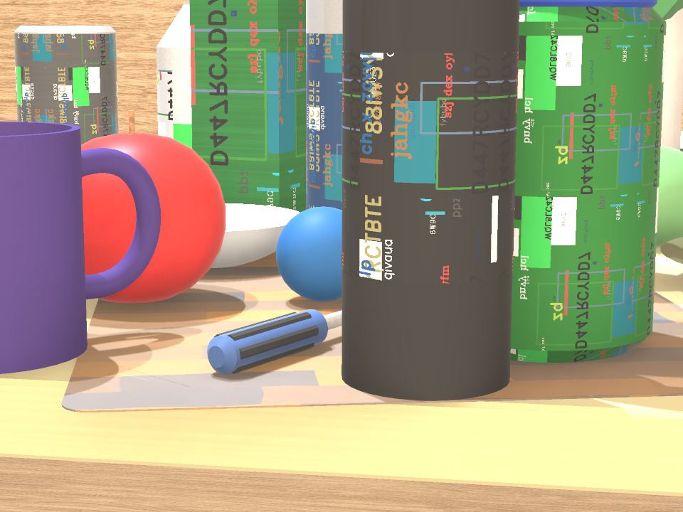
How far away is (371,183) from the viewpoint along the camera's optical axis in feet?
1.432

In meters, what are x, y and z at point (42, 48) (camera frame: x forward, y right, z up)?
(0.841, -0.191, 0.133)

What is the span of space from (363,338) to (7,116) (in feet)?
11.647

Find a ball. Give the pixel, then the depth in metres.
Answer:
[312, 254], 0.574 metres

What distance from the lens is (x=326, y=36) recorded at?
63.2 centimetres

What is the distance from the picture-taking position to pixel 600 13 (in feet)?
1.534

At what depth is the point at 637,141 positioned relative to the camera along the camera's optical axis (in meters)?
0.481

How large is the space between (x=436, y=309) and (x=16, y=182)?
0.155 meters

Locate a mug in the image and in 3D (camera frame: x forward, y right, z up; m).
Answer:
(55,240), at (0.480, -0.104, 0.006)

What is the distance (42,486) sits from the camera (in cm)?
280.9

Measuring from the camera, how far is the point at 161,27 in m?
3.596

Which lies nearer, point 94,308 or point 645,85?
point 645,85

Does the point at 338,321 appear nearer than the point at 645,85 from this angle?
No

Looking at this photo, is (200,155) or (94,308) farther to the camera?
(200,155)

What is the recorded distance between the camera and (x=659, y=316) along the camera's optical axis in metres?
0.569

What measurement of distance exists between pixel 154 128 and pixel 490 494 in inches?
58.56

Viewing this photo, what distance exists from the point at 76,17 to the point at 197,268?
10.693 ft

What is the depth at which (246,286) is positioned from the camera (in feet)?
2.069

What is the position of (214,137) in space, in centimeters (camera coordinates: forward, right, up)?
(81.1, -7.8, 7.3)
